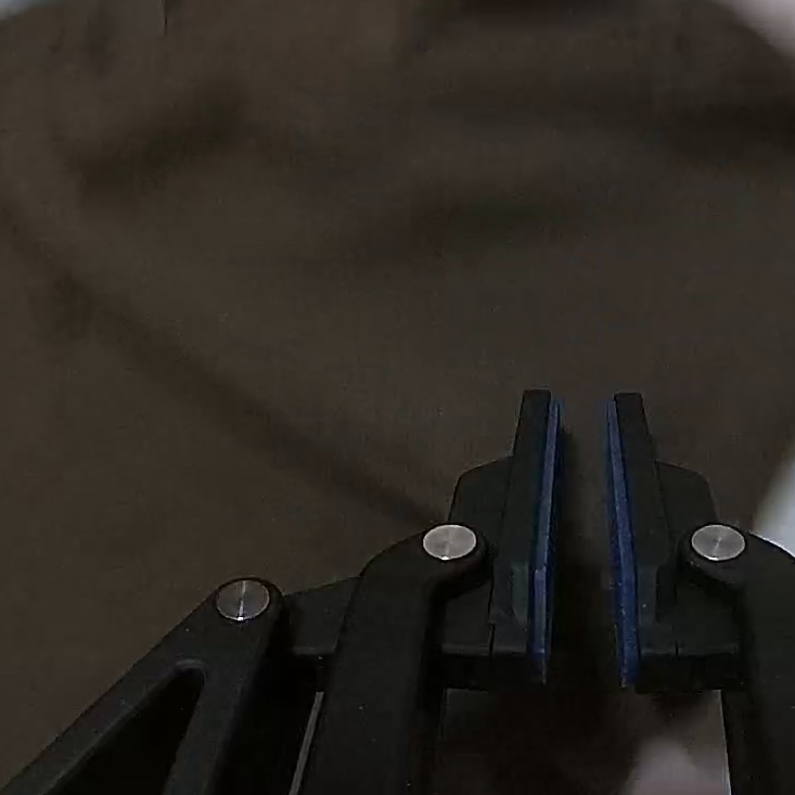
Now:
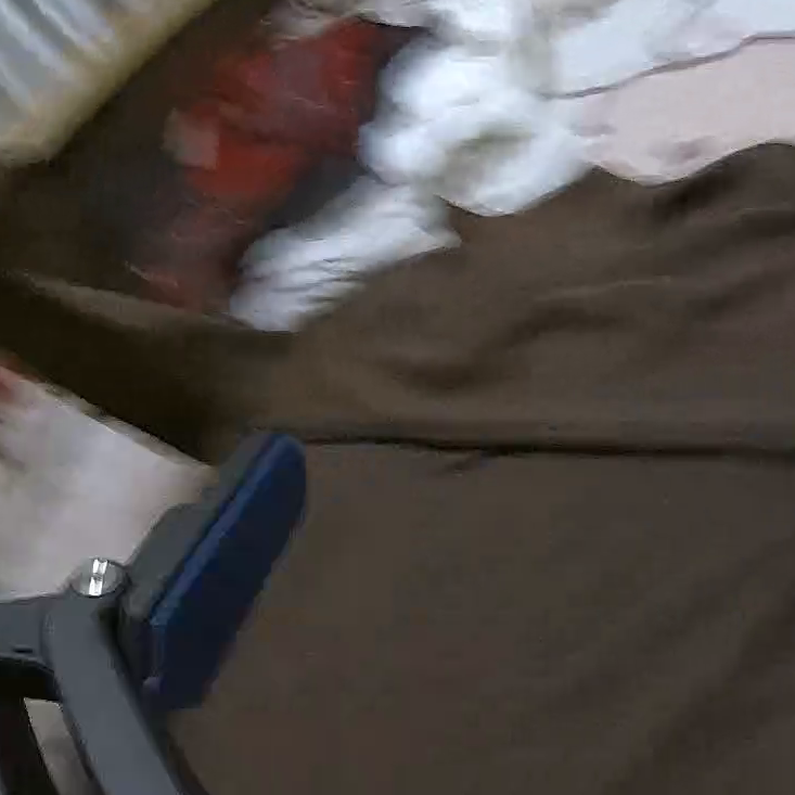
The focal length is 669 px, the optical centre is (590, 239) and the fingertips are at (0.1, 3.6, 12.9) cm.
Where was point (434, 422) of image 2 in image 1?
[58, 233]
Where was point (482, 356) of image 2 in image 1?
[143, 153]
